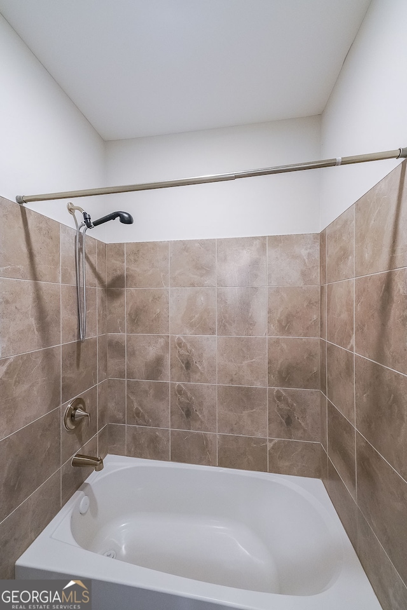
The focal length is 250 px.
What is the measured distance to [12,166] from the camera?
997mm

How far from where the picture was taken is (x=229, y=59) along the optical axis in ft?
3.72

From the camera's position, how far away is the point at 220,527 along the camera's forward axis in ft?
4.80

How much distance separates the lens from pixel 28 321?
3.50 feet

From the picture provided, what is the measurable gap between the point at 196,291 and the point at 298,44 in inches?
48.1

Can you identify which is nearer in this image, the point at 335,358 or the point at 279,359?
the point at 335,358

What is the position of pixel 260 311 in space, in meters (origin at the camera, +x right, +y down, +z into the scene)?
(0.34, 0.04, 1.49)

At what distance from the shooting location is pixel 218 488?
1.51 meters

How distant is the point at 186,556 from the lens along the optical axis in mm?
1324

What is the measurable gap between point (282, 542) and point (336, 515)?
0.32 meters

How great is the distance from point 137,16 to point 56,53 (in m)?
0.43

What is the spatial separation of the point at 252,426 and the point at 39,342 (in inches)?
48.6

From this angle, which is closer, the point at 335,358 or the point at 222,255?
the point at 335,358

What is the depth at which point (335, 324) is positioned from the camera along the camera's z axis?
1229 millimetres

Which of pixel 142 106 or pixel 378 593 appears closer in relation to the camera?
pixel 378 593

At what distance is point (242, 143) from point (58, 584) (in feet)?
7.36

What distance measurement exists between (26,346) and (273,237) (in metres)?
1.36

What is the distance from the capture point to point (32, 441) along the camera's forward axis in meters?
1.07

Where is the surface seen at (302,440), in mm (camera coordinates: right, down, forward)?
(579, 791, 1470)

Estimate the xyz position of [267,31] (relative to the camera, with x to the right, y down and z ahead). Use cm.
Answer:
(26, -110, 101)

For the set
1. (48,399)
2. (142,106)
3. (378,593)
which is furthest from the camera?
(142,106)

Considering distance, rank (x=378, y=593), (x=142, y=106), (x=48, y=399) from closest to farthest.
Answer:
1. (x=378, y=593)
2. (x=48, y=399)
3. (x=142, y=106)

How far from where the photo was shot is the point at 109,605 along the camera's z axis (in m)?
0.90
